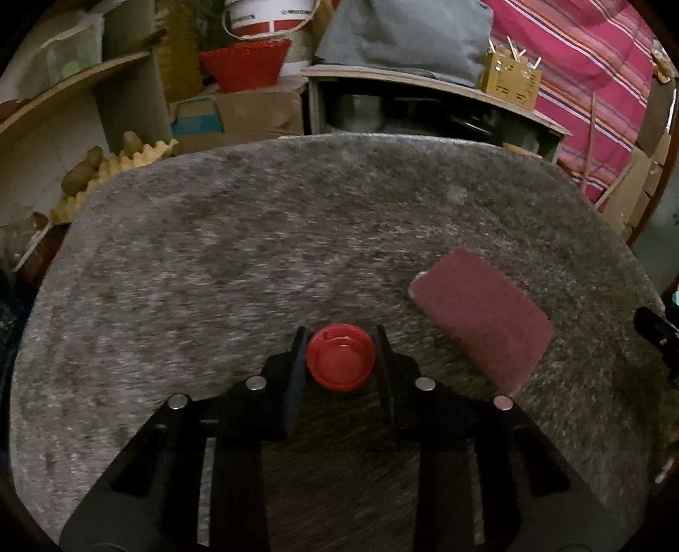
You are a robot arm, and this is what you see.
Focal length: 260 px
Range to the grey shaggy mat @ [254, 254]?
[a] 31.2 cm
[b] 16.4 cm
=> b
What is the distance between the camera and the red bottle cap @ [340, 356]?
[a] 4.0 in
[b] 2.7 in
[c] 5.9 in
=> a
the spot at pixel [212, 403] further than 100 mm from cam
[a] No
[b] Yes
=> a
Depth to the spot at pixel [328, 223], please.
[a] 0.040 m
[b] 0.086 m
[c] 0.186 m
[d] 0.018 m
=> c
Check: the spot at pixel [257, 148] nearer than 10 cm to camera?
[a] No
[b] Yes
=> a
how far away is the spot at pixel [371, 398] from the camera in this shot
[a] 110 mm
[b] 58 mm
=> a
